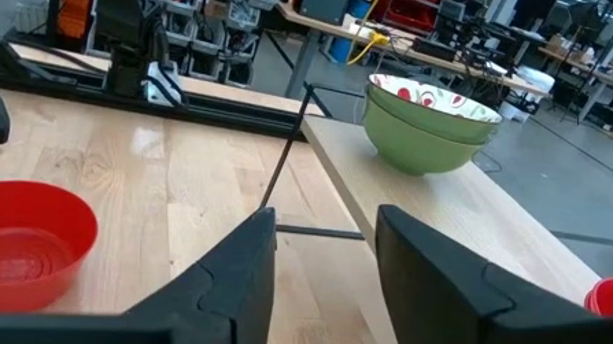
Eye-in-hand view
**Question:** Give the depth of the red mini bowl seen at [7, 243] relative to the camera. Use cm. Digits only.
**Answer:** 36.2

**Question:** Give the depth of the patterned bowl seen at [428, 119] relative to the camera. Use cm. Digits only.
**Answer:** 33.8

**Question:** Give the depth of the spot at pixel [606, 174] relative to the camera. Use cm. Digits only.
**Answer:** 403.1

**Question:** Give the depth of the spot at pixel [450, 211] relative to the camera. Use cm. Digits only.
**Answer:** 37.1

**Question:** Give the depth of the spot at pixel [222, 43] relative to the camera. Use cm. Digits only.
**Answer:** 223.9

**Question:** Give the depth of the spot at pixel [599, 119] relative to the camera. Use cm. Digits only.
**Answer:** 519.3

